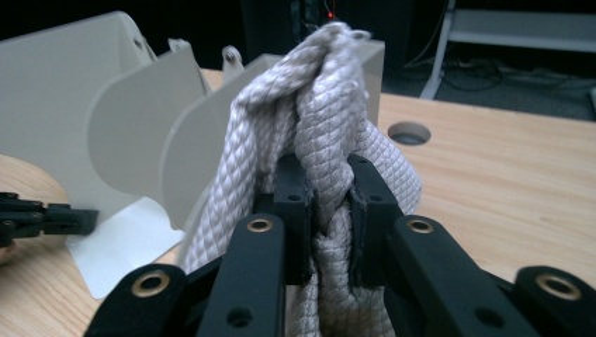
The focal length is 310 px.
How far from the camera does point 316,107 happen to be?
0.275 feet

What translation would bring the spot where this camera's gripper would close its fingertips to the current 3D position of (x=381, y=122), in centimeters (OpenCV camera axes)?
(9.8, -6.4, 27.6)

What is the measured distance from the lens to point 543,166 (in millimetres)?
304

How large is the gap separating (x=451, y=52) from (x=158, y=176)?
6.643ft

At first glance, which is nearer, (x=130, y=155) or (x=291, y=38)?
(x=130, y=155)

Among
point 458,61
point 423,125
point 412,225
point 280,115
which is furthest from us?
point 458,61

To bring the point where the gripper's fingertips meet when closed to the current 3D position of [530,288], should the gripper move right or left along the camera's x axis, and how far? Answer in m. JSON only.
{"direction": "right", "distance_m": 0.034}

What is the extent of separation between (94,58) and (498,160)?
1.297ft

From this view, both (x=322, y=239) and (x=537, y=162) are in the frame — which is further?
(x=537, y=162)

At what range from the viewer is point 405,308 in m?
0.066

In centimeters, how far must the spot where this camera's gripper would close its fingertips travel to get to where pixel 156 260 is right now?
21.9

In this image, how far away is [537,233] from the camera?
0.250 m

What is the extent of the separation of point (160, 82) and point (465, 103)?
5.313ft

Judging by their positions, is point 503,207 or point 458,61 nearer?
point 503,207

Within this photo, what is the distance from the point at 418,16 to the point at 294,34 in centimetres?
65.6

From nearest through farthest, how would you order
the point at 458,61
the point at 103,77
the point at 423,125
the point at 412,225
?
the point at 412,225 → the point at 103,77 → the point at 423,125 → the point at 458,61

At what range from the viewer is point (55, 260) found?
279mm

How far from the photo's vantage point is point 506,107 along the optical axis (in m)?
1.449

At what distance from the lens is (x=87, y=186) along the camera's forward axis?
0.290 m

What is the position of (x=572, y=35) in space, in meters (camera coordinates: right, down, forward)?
(1.189, -0.573, 1.314)

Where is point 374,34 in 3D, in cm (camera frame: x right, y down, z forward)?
(41.0, -71.3, 161.9)

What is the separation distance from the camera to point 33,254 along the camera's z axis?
288 mm

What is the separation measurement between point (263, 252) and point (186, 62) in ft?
0.670

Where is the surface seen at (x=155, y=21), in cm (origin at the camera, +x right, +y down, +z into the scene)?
(-60.2, -62.2, 128.6)

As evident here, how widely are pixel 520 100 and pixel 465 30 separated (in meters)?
0.436

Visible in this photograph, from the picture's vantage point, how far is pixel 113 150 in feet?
0.660

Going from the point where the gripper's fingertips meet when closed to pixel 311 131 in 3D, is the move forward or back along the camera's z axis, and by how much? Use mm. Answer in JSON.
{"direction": "back", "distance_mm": 27}
